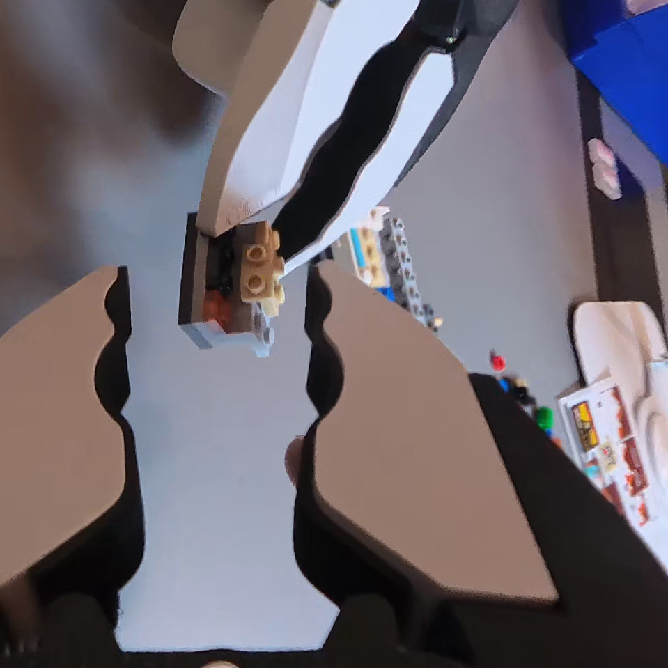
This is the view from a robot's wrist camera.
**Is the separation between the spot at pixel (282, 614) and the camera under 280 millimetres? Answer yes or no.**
Yes.

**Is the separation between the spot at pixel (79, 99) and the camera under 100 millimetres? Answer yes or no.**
No.

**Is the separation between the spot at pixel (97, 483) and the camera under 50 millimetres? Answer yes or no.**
No.

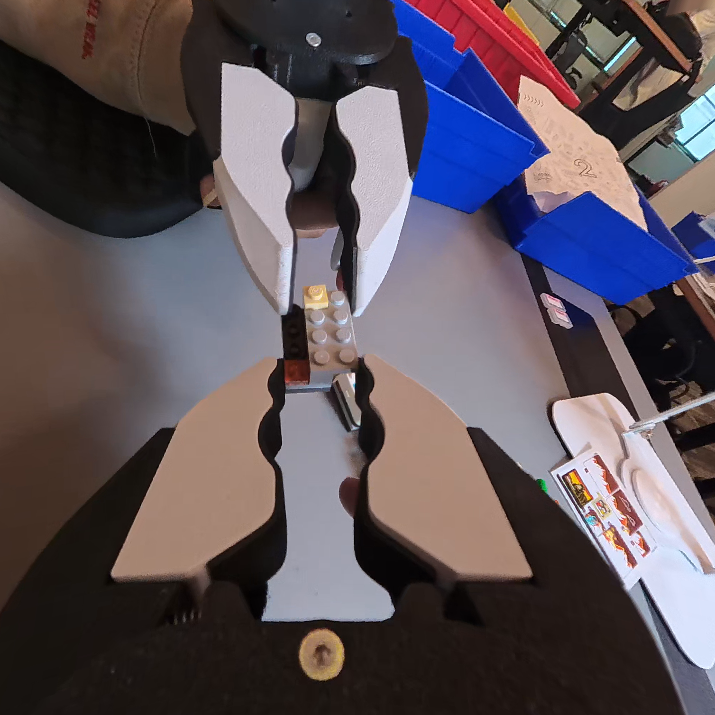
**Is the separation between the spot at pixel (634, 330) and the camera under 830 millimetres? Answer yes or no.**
No.

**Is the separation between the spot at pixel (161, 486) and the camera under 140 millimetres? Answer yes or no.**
Yes.

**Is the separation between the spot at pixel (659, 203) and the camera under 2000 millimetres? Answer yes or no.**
No.

